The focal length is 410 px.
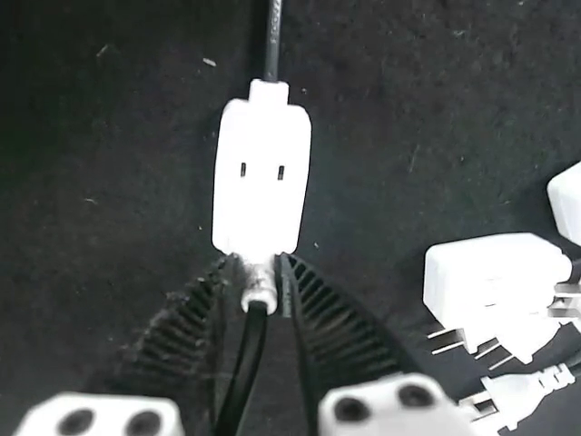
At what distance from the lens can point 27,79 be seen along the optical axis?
0.432 feet

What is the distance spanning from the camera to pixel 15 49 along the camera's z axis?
0.419 ft

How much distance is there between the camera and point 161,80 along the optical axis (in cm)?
13.6

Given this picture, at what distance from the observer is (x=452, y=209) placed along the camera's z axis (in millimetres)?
166

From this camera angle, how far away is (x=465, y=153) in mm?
156

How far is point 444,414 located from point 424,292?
0.108 meters

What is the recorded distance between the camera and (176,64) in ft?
0.439

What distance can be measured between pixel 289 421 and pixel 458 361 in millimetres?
90

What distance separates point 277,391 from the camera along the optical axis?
7.94 inches

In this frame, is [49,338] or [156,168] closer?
[156,168]

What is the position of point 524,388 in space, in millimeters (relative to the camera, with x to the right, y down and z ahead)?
(113, 83, 196)

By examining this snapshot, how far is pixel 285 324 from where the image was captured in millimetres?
184

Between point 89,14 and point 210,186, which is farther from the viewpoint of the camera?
point 210,186

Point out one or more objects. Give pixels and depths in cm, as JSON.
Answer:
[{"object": "plug", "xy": [257, 292], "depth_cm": 11.5}, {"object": "white outlet socket", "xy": [260, 185], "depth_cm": 13.5}]

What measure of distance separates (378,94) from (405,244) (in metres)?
0.064

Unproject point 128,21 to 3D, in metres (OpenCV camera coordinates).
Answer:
(-0.048, -0.059, 0.128)

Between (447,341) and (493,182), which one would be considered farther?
(447,341)

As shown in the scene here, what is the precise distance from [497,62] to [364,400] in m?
0.124
